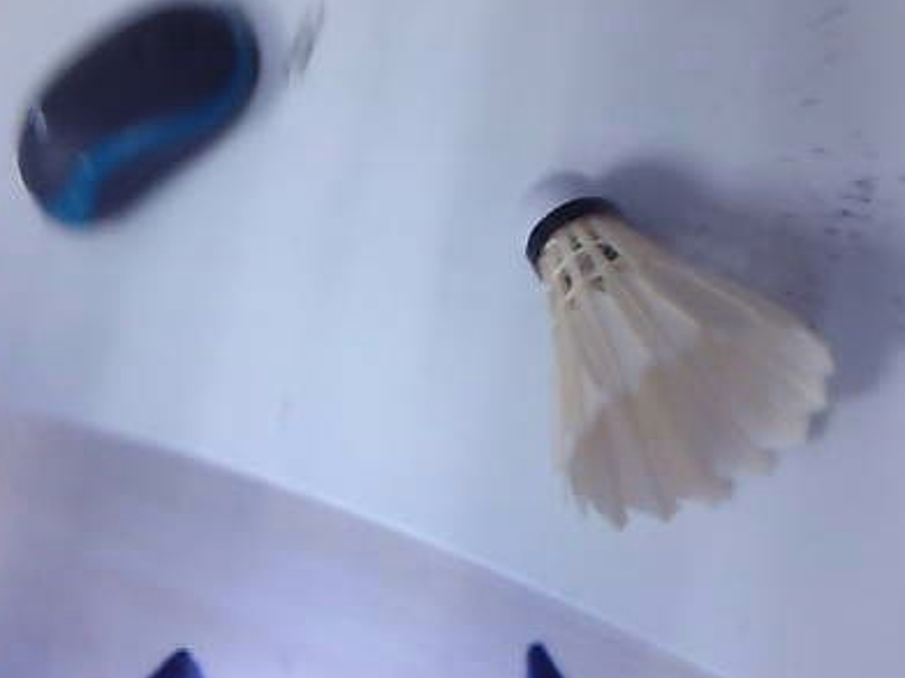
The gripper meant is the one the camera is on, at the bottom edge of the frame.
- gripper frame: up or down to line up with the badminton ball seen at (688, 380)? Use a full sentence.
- In the gripper frame, the vertical direction toward the badminton ball seen at (688, 380) is down.
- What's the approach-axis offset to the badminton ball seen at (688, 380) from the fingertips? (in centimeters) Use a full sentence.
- The forward distance from the fingertips along the tool axis to the badminton ball seen at (688, 380) is 13.3 centimeters.
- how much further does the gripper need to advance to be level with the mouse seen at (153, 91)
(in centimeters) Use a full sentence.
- The gripper's remaining advance to be level with the mouse seen at (153, 91) is 25.8 centimeters.
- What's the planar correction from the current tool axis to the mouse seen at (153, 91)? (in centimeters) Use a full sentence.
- To center the mouse seen at (153, 91) on the tool axis, the gripper moves 9.9 centimeters left and 5.5 centimeters down.
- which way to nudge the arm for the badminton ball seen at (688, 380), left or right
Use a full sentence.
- In the photo, the badminton ball seen at (688, 380) is found to the right of the gripper.
